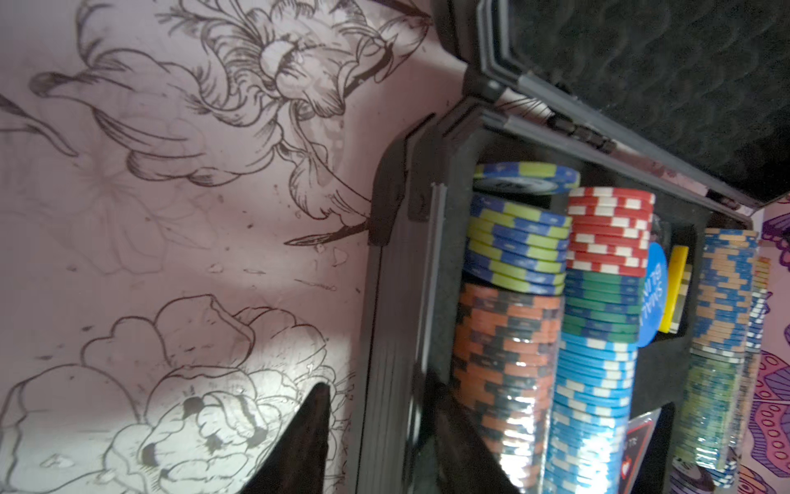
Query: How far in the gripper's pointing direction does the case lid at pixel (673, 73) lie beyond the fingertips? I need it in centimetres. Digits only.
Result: 7.6
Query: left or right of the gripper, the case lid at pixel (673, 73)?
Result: right
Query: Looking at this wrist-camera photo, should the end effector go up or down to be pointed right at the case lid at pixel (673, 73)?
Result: up
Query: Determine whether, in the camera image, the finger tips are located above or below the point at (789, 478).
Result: above
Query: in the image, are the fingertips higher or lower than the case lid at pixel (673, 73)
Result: lower
